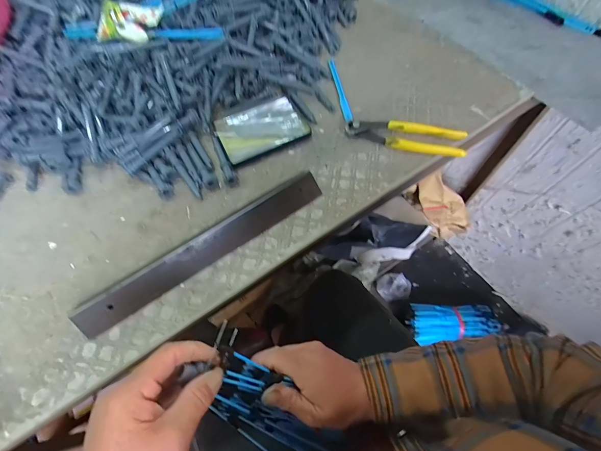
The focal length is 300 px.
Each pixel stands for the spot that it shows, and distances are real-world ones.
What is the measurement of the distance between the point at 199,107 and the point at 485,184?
0.78m

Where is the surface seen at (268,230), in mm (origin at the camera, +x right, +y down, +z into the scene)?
(-41, 7, 384)

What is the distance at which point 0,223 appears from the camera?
41.1 centimetres

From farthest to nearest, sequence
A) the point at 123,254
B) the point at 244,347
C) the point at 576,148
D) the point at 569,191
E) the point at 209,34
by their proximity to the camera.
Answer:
the point at 244,347
the point at 569,191
the point at 576,148
the point at 209,34
the point at 123,254

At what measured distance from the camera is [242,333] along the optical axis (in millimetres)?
1033

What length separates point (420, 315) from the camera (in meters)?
0.94

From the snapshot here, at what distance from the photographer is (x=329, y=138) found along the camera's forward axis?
45.0 cm

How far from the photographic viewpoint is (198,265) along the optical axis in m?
0.36

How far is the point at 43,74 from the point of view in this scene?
464mm

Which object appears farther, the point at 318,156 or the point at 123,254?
the point at 318,156

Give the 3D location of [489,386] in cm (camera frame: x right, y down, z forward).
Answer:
(18.0, 15.3, 28.8)

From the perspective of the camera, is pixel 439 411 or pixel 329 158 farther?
pixel 329 158

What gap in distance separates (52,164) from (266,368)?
424 mm

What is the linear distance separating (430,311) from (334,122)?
2.410 feet

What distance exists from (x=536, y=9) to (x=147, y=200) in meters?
0.73

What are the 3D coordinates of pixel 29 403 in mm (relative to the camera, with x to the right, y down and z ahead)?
(-277, 182, 308)

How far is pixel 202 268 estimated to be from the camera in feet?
1.19

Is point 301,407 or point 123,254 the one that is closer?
point 301,407

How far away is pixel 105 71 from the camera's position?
1.575 feet

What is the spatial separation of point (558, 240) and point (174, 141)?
0.88 meters

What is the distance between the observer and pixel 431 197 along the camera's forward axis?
914 mm

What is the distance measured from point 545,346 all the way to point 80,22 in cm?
79.2

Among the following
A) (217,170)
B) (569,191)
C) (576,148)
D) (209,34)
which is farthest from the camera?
(569,191)
